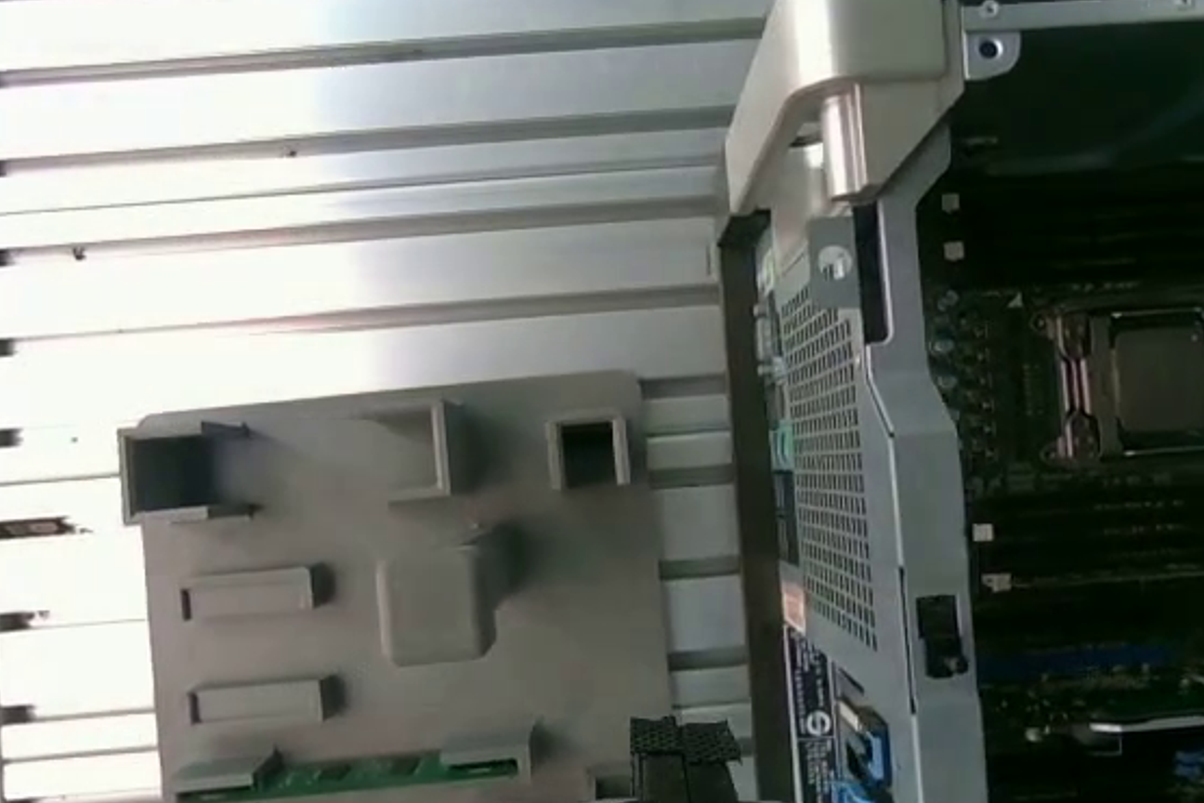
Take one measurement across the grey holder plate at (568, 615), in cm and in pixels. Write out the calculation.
Physical span ≈ 21.6 cm
Opposite edges: (153, 664), (663, 605)
Apparent span = sqrt((663 - 153)^2 + (664 - 605)^2) = 513 px
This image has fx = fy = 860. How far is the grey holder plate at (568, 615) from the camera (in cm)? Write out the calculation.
Depth = focal length * physical span / apparent span = 860 * 21.6 / 513 = 36.2 cm
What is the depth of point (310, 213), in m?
0.377
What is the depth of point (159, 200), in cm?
37.6
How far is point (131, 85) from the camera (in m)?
0.377
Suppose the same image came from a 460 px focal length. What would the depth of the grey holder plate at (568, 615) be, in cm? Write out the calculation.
Depth = focal length * physical span / apparent span = 460 * 21.6 / 513 = 19.4 cm
